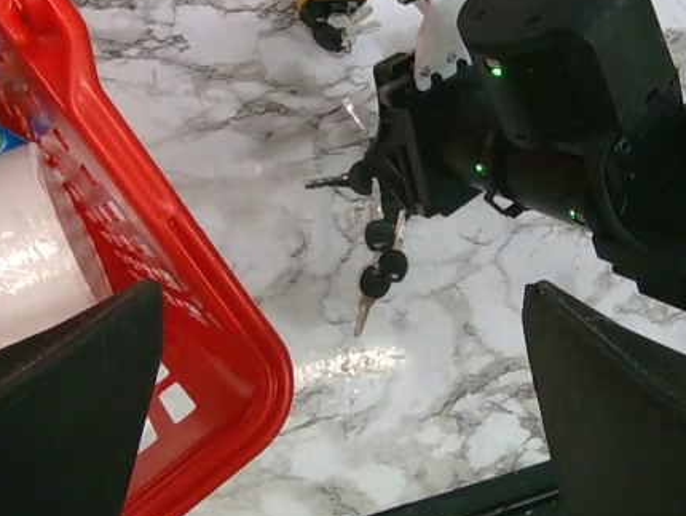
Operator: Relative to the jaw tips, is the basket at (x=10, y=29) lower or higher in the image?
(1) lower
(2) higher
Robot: (2) higher
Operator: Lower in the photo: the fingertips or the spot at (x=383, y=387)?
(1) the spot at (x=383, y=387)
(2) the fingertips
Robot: (1) the spot at (x=383, y=387)
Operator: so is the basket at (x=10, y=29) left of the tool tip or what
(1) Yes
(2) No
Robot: (1) Yes
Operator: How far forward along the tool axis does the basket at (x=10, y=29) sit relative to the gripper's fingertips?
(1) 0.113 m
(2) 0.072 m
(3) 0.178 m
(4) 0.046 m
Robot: (2) 0.072 m
